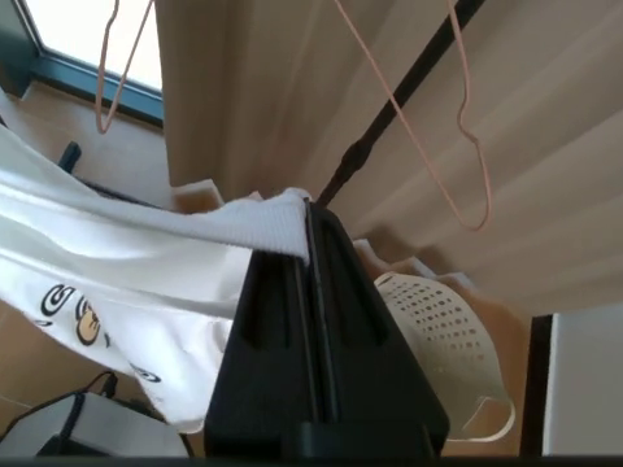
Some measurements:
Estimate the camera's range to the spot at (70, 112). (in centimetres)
136.9cm
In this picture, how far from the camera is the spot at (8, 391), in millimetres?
1094mm
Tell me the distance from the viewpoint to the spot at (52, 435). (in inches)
34.4in
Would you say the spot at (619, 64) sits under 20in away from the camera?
No
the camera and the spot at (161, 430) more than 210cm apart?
No
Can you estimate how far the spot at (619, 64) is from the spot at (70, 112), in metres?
1.478m
